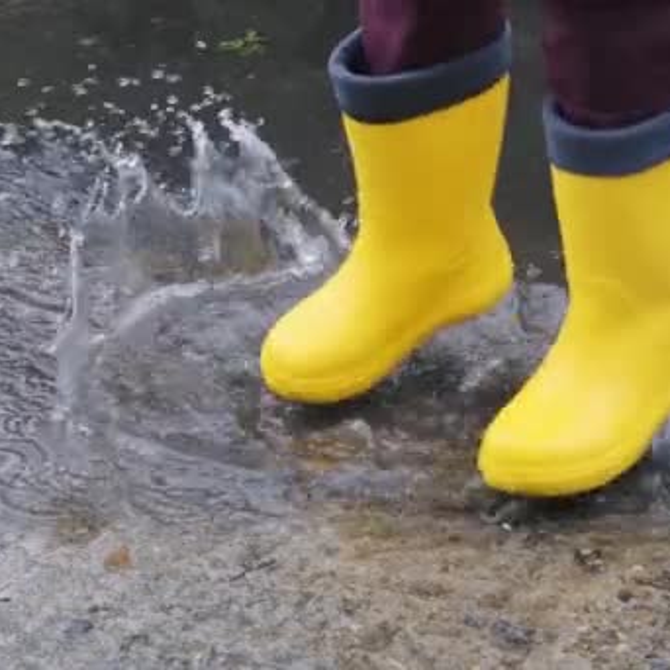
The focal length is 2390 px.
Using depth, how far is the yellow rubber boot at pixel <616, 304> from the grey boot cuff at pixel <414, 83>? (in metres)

roughly 0.194 m

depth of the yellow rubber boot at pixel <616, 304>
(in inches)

roughly 59.2 in

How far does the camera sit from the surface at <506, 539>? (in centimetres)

roughly 147.1 cm

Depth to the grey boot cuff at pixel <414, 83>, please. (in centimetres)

roughly 153.6 cm

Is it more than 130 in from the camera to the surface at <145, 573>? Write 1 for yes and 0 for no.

0

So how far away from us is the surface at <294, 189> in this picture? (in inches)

roughly 78.6 in

